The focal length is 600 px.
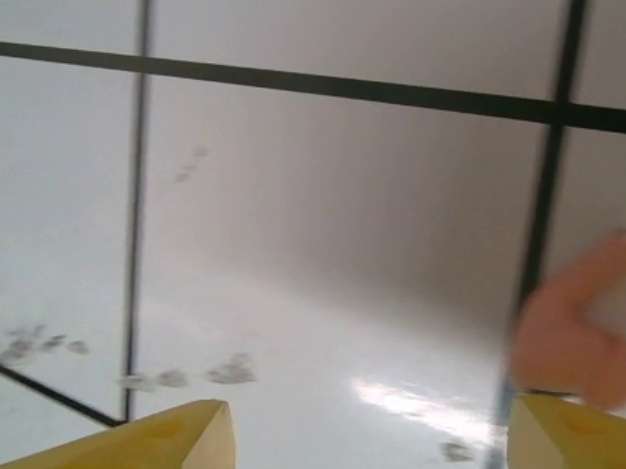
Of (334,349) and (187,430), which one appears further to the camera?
(334,349)

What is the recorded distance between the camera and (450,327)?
0.118 metres

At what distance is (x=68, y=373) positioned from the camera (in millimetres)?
182

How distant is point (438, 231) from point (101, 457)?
0.070 m

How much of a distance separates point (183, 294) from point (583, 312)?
0.095 m

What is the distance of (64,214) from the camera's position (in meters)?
0.172

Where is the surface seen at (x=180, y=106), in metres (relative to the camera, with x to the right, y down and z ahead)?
(-0.032, -0.031, 0.144)

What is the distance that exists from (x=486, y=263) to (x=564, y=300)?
0.016 m

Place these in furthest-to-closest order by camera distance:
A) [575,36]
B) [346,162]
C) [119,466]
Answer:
[346,162], [575,36], [119,466]

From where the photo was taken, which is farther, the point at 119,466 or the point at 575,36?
the point at 575,36

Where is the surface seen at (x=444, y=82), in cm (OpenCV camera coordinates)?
(2.5, -2.9, 11.0)

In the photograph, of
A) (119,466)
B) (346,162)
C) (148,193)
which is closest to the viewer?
(119,466)

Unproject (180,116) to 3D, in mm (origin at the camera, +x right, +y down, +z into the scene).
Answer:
(-32, -28, 145)

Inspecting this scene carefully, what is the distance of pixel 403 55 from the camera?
11.4 cm

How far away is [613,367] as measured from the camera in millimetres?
103

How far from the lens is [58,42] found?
0.163m

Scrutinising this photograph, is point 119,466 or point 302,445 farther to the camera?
point 302,445

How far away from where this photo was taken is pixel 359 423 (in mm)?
133

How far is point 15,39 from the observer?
172 millimetres

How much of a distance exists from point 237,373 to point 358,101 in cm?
7.2

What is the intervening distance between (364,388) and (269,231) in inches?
1.60

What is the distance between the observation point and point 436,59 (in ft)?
0.363
